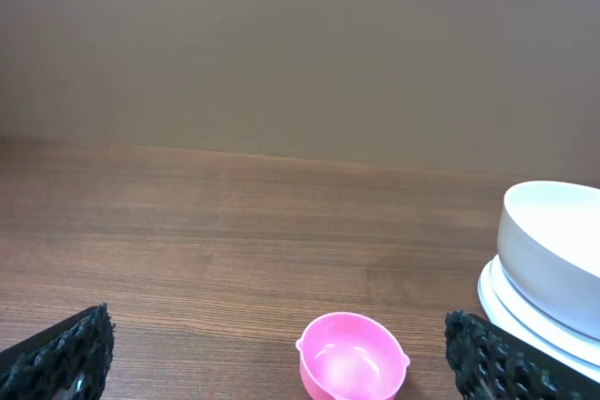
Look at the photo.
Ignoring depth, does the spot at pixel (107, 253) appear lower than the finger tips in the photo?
No
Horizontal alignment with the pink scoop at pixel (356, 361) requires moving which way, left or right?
Right
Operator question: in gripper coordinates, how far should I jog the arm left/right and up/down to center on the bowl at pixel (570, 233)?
Right 28.4 cm / down 11.6 cm
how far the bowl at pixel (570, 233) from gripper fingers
38.8 cm
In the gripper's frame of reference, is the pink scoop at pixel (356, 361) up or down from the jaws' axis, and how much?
Down 16.0 cm
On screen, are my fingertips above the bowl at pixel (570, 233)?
No
